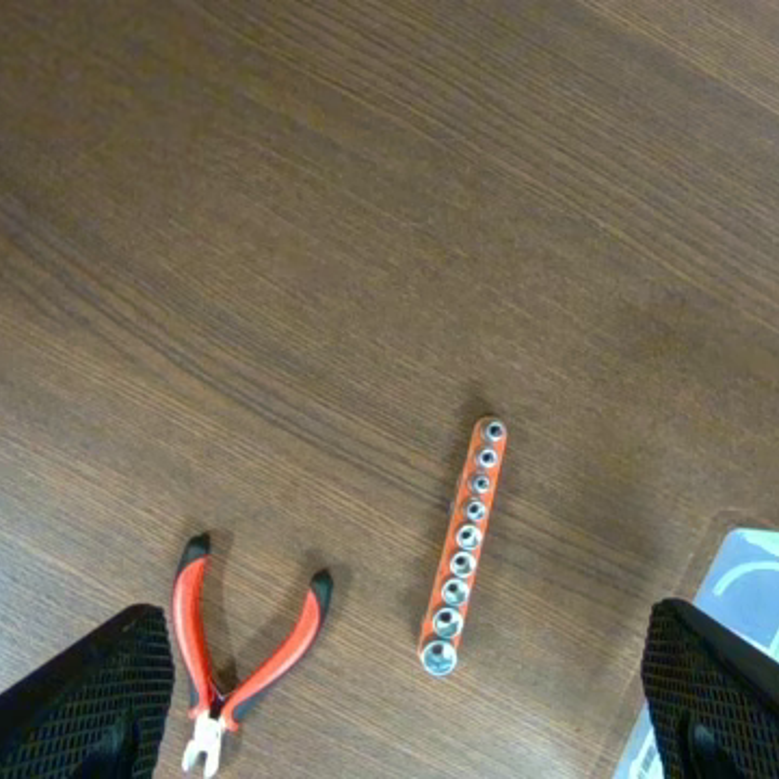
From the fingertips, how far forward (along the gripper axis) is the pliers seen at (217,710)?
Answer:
15.4 centimetres more.
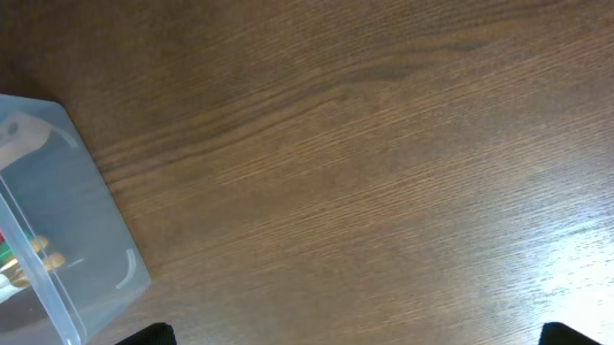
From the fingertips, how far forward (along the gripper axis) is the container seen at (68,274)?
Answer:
12.2 centimetres more.
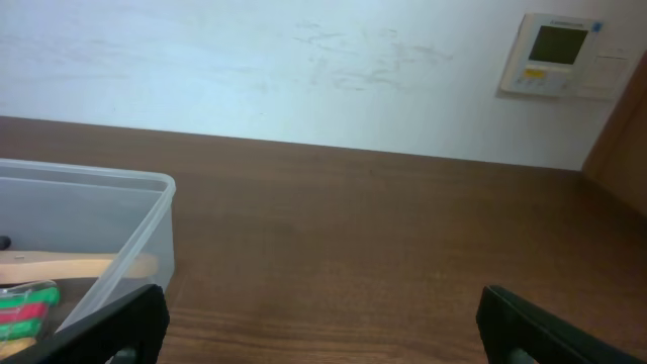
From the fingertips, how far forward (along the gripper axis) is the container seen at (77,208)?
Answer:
18.4 centimetres more.
